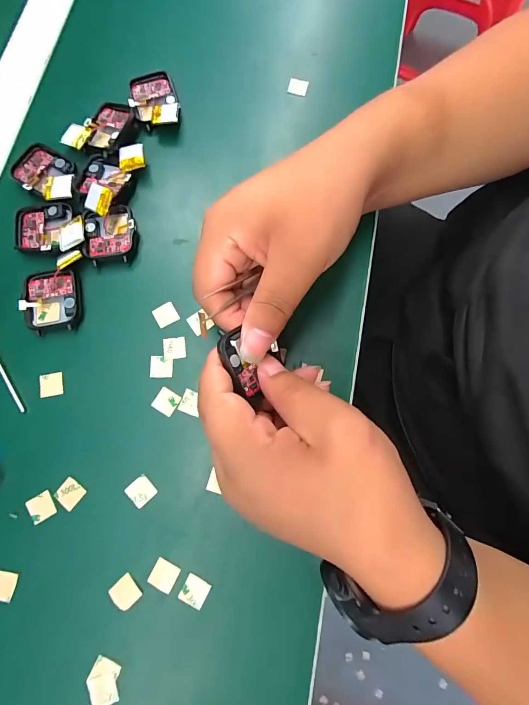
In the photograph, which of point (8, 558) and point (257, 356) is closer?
point (257, 356)

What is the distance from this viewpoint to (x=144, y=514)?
0.765 feet

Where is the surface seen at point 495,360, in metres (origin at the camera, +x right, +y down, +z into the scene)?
(0.157, 0.004, 0.255)

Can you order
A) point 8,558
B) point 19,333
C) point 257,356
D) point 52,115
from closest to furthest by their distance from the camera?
point 257,356 → point 8,558 → point 19,333 → point 52,115

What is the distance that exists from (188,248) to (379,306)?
0.219 meters

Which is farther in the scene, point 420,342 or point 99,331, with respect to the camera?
point 420,342

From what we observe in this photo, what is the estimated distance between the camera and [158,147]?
287 millimetres

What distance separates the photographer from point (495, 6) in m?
0.852

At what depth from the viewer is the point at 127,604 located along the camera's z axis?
0.731 feet

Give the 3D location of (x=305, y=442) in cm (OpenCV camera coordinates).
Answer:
(1.9, 4.3, 17.8)

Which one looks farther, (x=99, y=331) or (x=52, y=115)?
(x=52, y=115)

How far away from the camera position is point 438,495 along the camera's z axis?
1.084ft

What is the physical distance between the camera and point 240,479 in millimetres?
168

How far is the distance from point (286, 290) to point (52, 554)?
0.216m

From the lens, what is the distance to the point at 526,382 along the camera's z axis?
240 mm

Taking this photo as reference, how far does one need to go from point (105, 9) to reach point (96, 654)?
500 millimetres

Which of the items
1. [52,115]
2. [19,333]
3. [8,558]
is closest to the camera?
[8,558]

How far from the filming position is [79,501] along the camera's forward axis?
9.15 inches

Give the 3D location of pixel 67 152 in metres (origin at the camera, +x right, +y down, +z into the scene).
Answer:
(-0.155, -0.157, 0.270)

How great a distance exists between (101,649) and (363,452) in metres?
0.197

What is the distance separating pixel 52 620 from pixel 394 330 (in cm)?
36.5

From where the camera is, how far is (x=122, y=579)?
0.226m

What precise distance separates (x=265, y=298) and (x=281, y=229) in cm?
3.7
